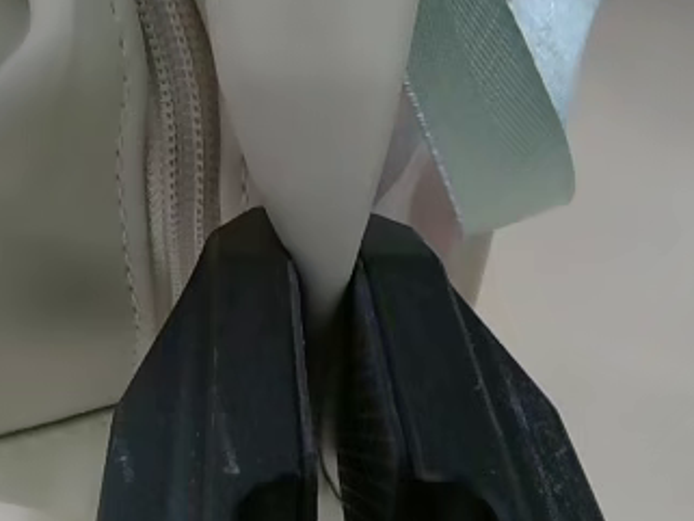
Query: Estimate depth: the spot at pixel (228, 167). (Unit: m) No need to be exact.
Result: 0.10 m
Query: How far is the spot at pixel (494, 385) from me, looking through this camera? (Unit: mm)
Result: 71 mm
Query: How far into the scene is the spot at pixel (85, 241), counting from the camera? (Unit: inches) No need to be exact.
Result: 4 in
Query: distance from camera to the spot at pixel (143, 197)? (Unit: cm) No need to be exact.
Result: 10 cm
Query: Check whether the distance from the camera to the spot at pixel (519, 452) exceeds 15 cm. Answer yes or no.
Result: no
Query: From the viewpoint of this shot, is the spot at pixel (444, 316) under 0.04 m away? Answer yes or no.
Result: no
